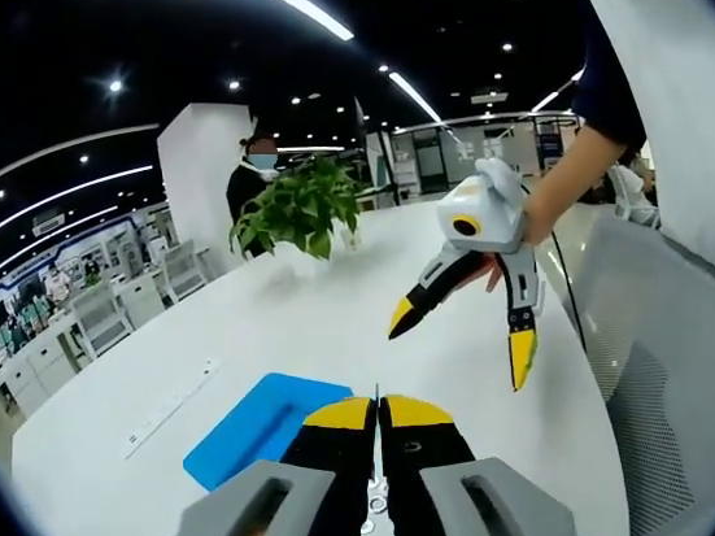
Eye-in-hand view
Camera-to-surface at column 558, row 187 range (cm)?
roughly 22.3 centimetres
Is the surface at column 478, row 384 less than 14 centimetres out from the lens?
nope
I need to know if the surface at column 165, row 392 is closer than 80 centimetres to the camera.
yep
how far the surface at column 426, row 406 from the surface at column 197, row 114
Use cm.
roughly 371.1 centimetres
